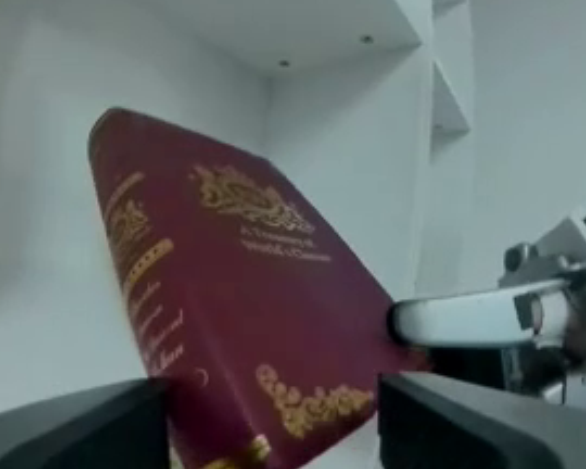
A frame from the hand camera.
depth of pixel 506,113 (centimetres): 77
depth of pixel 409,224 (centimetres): 34
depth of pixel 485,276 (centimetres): 78
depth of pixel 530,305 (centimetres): 16
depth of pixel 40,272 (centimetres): 26
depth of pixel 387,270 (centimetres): 35
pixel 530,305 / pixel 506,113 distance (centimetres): 84
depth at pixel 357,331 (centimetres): 15
